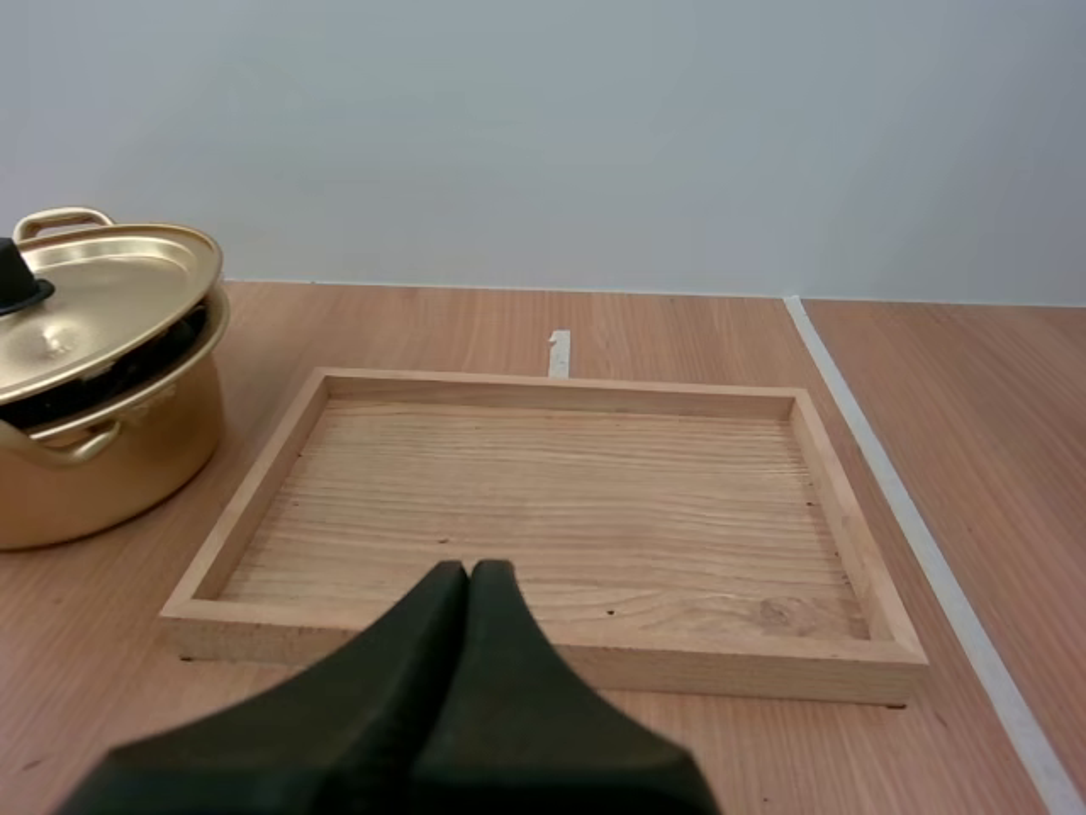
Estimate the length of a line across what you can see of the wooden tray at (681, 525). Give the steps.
Physical span ≈ 25.8 cm
Edges: (225, 512), (875, 548)
Apparent span = √((875 - 225)² + (548 - 512)²) = 651 px
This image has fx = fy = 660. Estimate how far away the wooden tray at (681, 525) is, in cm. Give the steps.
Distance from the camera = focal length · physical span / apparent span = 660 · 25.8 / 651 = 26.2 cm
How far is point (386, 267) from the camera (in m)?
0.48
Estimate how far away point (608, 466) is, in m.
0.31
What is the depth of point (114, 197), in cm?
45.7
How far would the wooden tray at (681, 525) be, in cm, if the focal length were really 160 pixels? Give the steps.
Distance from the camera = focal length · physical span / apparent span = 160 · 25.8 / 651 = 6.3 cm
